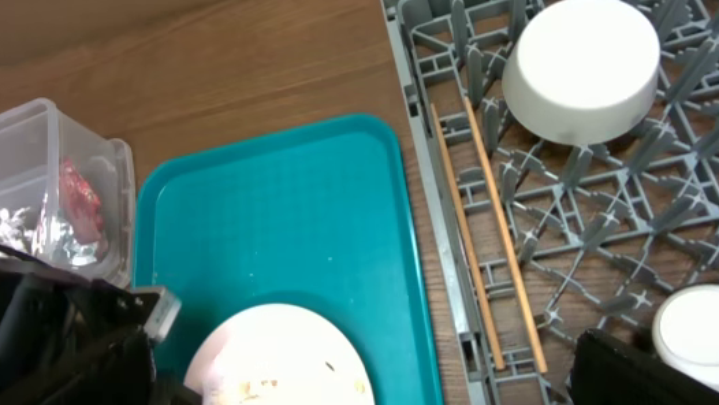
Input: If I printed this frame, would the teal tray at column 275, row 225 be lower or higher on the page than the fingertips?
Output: higher
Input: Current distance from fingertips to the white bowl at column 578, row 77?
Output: 304mm
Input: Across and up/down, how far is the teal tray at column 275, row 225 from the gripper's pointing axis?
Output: 90mm left, 152mm down
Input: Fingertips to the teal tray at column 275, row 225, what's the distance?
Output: 373mm
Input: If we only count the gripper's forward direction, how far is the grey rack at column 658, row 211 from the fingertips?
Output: 246mm
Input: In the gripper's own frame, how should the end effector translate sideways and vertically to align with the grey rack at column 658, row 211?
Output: 238mm right, 92mm down
